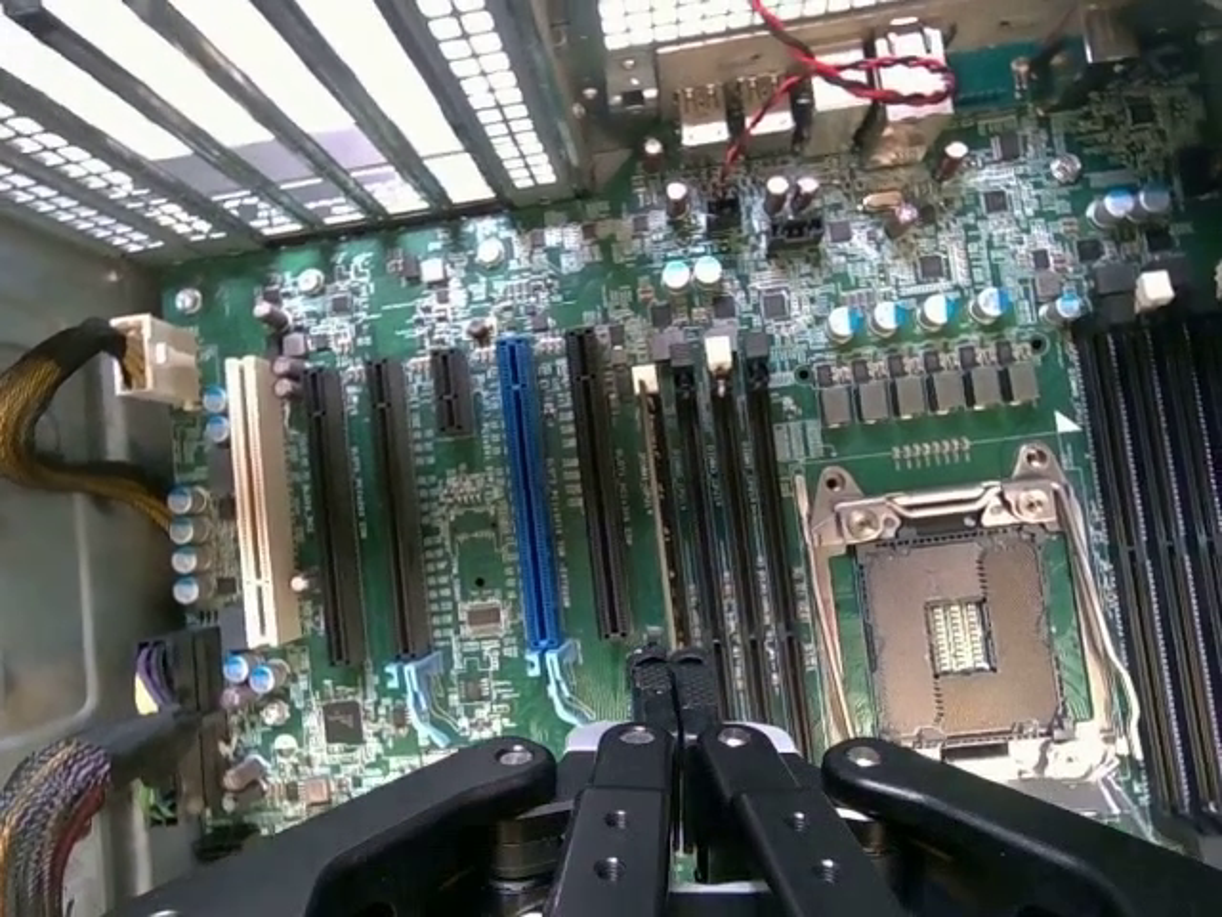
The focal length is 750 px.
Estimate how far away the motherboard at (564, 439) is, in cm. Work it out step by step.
Physical size ~ 27.5 cm
Edge pixels: (176, 439), (1090, 441)
Size in the image = sqrt((1090 - 176)**2 + (441 - 439)**2) = 914 px
Depth = focal length * physical size / size in the image = 750 * 27.5 / 914 = 22.6 cm
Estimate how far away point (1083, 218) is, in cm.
21.4
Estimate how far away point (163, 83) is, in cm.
15.5
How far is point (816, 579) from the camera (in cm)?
20.4
